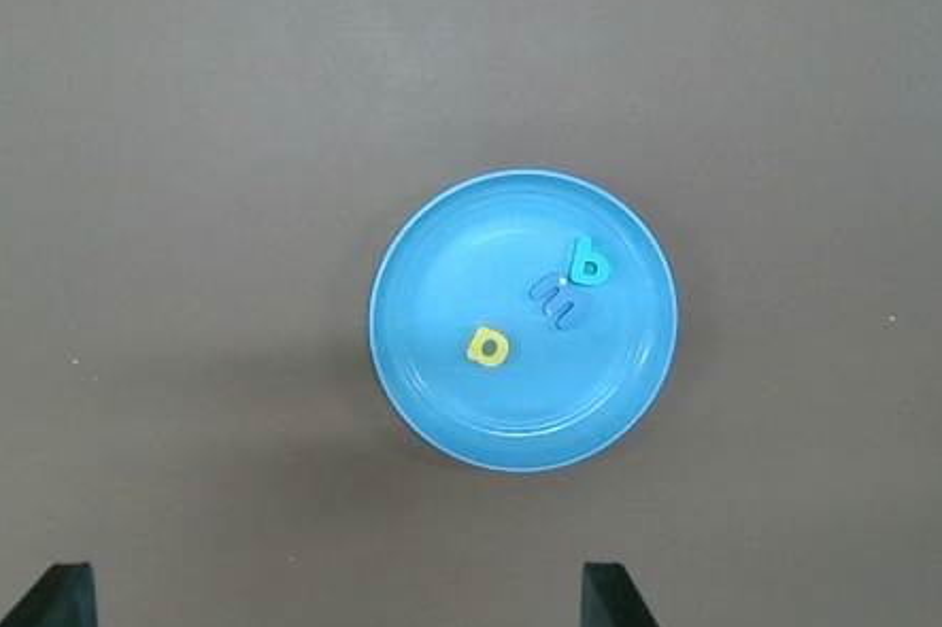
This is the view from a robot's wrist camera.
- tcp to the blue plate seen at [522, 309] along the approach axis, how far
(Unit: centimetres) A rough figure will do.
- 38 cm.
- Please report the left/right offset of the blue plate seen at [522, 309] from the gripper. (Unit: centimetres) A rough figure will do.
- Right 9 cm.
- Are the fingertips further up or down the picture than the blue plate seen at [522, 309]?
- Down.
